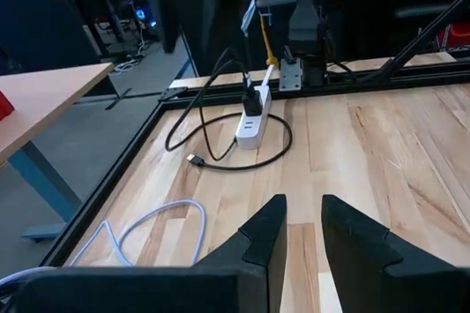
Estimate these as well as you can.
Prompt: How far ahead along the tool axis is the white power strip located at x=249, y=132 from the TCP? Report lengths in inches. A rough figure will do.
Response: 16 in

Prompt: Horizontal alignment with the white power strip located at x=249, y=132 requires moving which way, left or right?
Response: left

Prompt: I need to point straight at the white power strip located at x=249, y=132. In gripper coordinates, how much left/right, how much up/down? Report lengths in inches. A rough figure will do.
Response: 2 in left and 3 in down

